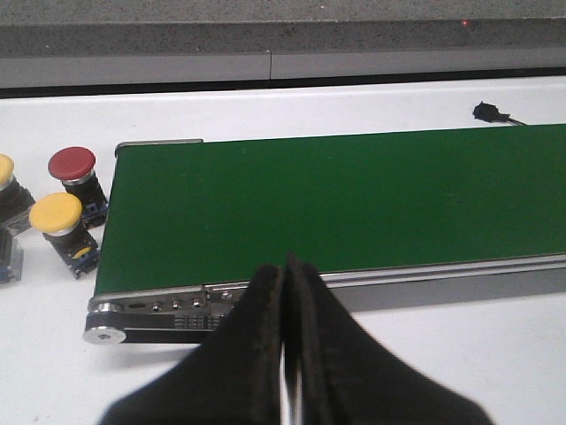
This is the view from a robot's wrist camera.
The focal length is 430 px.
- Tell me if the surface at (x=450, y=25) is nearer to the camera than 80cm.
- yes
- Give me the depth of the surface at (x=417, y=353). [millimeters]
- 359mm
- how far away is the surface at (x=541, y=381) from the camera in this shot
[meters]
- 0.348m
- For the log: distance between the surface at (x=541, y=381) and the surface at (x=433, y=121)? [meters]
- 0.314m
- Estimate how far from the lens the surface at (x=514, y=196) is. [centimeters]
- 38.2cm
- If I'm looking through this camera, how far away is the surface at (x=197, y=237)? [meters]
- 0.340m
